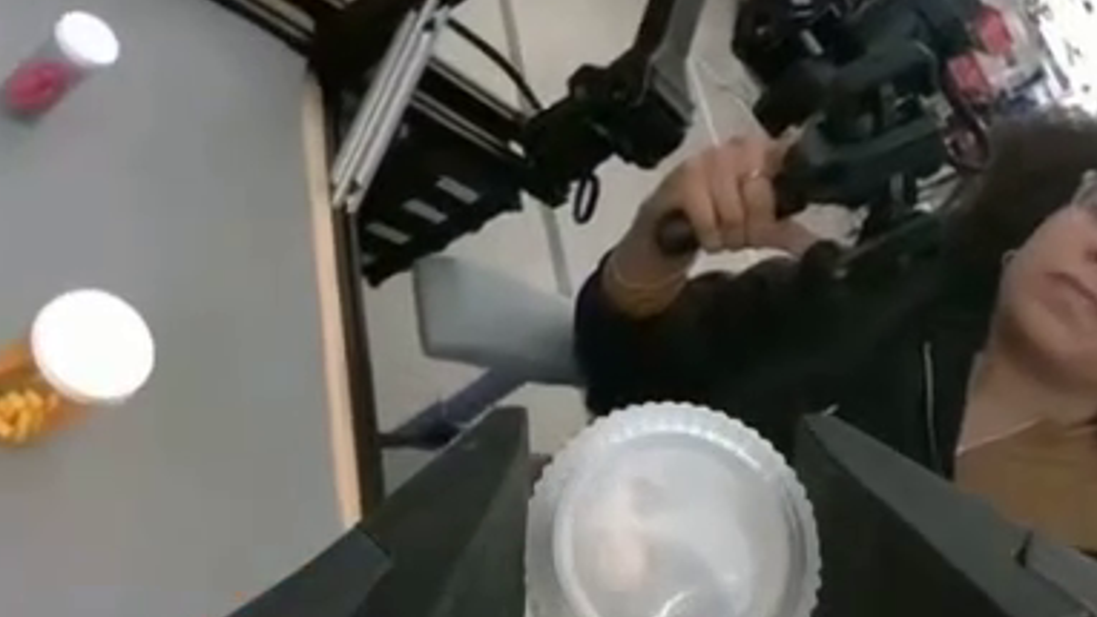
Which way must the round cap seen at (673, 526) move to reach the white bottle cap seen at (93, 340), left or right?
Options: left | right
left
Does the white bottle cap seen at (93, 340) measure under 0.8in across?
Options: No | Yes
No
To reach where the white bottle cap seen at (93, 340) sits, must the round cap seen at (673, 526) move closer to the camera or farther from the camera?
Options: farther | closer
farther
